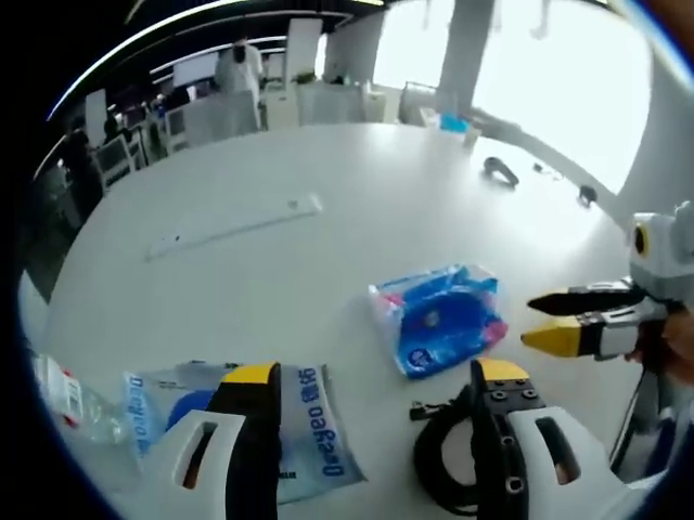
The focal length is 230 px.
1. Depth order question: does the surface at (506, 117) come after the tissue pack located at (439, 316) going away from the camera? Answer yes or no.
yes
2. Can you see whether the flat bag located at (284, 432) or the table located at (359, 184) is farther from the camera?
the table
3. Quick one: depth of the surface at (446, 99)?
132.9 cm
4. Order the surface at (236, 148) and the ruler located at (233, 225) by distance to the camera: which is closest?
the ruler located at (233, 225)
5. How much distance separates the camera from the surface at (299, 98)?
98.8 cm
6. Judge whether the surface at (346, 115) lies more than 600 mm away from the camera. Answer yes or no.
yes
